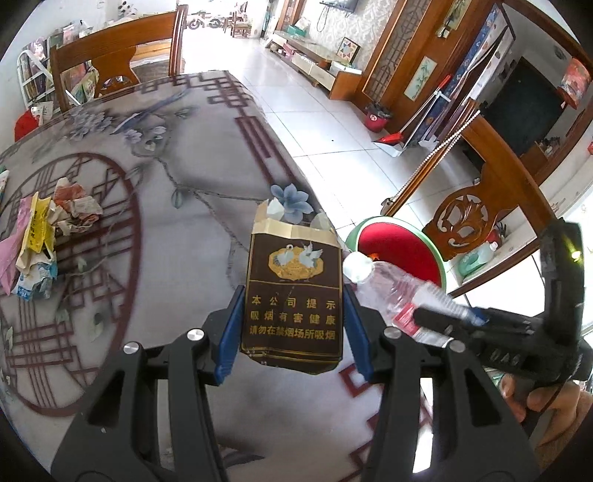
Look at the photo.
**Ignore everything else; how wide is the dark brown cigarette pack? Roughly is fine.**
It's about 5 centimeters across.

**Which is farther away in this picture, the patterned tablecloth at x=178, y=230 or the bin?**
The bin is more distant.

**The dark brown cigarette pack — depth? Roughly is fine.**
Estimated at 10 centimeters.

